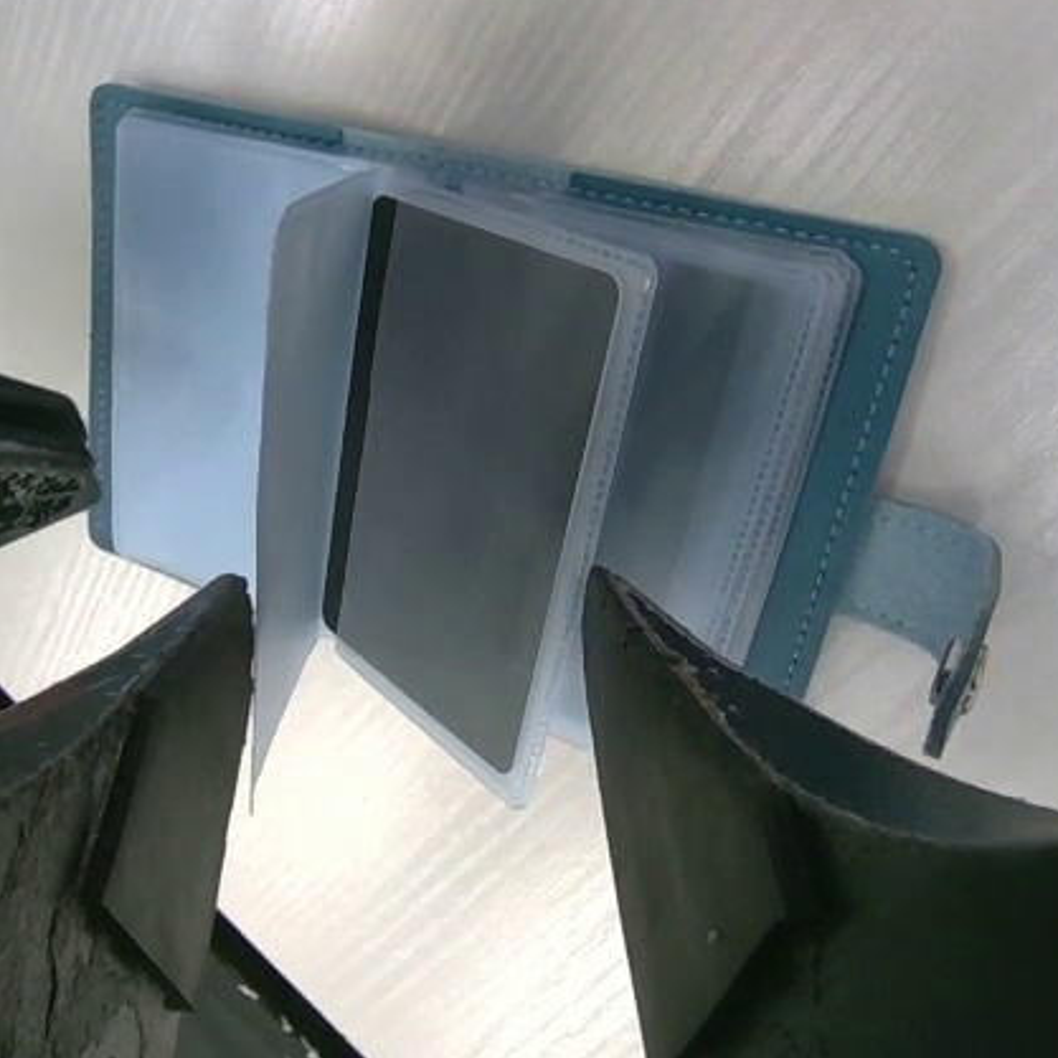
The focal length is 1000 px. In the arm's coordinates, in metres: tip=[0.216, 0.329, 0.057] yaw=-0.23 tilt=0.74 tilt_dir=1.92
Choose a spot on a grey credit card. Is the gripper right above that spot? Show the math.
Grey credit card: at (483, 465)
Where the gripper would land: (470, 555)
Offset right in the image ~ 0.001 m
Offset up in the image ~ 0.016 m
Image right, in the arm's axes = (cos(yaw), sin(yaw)) = (cos(-0.23), sin(-0.23)) = (0.974, -0.228)
Image up, in the arm's axes = (-sin(yaw), cos(yaw)) = (0.228, 0.974)
Move = offset right * image right + offset up * image up = 0.001 * (0.974, -0.228) + 0.016 * (0.228, 0.974) = (0.005, 0.015) m
Goal = tip + move = (0.216, 0.329) + (0.005, 0.015) = (0.221, 0.344) m
Distance to move = sqrt(0.005**2 + 0.015**2) = 0.016 m
Lined up (within 0.02 m)? 0.016 < 0.02, so yes
